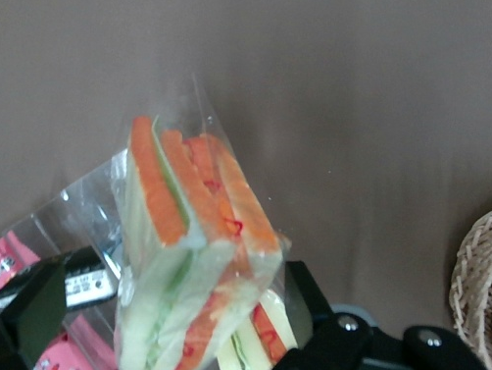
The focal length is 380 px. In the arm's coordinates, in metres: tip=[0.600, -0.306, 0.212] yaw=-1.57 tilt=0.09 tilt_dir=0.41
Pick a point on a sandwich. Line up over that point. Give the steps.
Sandwich: at (188, 234)
Where the gripper would land: (178, 265)
Error right in the picture ≈ 0.007 m
Error up in the picture ≈ 0.023 m
Picture right, in the arm's axes = (cos(yaw), sin(yaw)) = (cos(-1.57), sin(-1.57)) = (0.001, -1.000)
Picture up, in the arm's axes = (-sin(yaw), cos(yaw)) = (1.000, 0.001)
Move = error right * picture right + error up * picture up = 0.007 * (0.001, -1.000) + 0.023 * (1.000, 0.001) = (0.023, -0.007) m
Target = tip + move = (0.600, -0.306) + (0.023, -0.007) = (0.623, -0.313) m
Length of the move = sqrt(0.023^2 + (-0.007)^2) = 0.024 m
Lined up to begin with (within 0.02 m)? 0.024 >= 0.02, so no
